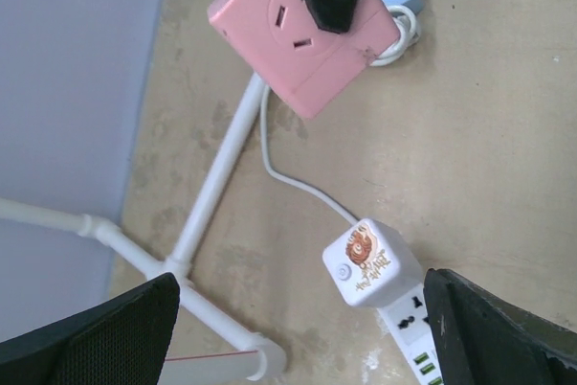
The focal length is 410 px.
**For alignment with the white power strip at (372, 264), would you move the gripper left or right?
1) right 2) left**
1

**How far does the camera sit from the white power strip at (372, 264)?
1) 32 cm 2) 18 cm**
1

**Along the approach vector, what's the offset from the TCP to the plug at (307, 60)?
1) 16 cm 2) 9 cm 3) 29 cm 4) 5 cm**
2

